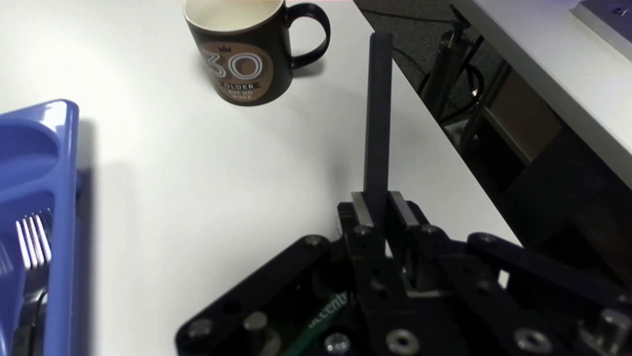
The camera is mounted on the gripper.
Could you estimate how far the fork at (35, 246) is from the camera? -> That's 26.5 cm.
camera to the spoon at (379, 113) distance pls -> 16.5 cm or so.
Which sits in front relative to the camera, point (405, 88) or point (436, 280)? -> Going with point (436, 280).
